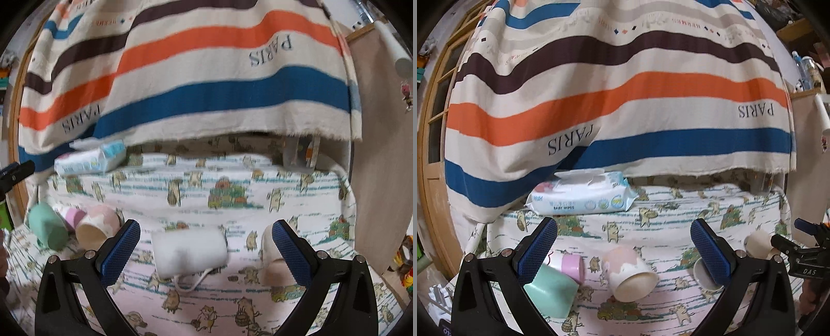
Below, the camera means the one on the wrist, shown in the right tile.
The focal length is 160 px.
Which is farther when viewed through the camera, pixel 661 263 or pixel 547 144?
pixel 661 263

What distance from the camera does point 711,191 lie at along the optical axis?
0.403 metres

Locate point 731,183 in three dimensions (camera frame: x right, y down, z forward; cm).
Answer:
(36.8, 3.5, 44.1)

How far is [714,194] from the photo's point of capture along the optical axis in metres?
0.384

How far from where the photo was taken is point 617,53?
0.318 metres

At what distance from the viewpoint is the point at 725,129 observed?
0.327 meters

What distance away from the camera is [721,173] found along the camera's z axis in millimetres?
479

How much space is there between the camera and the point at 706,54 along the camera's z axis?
0.285 metres

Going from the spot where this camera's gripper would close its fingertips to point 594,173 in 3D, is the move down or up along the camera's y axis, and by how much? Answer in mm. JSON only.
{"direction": "up", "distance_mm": 34}

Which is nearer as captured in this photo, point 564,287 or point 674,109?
point 564,287

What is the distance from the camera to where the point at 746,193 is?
366mm

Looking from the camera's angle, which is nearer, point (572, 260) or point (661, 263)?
point (572, 260)

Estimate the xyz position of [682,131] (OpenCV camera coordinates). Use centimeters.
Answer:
(14.0, -9.6, 34.3)

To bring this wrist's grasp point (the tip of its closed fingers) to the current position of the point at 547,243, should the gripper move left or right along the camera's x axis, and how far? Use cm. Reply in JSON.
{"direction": "left", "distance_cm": 5.3}

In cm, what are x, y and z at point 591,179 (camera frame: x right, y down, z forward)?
(-6.5, 1.5, 32.9)

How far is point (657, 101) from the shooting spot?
32.0 centimetres

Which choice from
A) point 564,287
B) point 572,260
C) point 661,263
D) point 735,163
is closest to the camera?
point 564,287

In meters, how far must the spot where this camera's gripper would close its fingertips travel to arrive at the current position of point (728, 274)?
0.095

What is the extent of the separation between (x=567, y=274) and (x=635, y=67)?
45.7cm

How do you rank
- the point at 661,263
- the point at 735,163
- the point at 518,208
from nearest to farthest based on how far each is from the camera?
the point at 518,208 → the point at 661,263 → the point at 735,163

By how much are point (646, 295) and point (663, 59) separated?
0.506 metres

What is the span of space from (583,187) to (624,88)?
0.778 ft

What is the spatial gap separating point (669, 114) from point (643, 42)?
0.199 meters

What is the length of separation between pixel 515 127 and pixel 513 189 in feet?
0.399

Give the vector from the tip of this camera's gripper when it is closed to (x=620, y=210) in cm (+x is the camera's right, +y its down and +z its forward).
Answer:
(-0.3, 3.6, 16.8)

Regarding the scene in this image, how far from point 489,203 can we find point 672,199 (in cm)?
42.1

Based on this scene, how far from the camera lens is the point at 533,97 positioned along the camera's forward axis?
9.26 inches
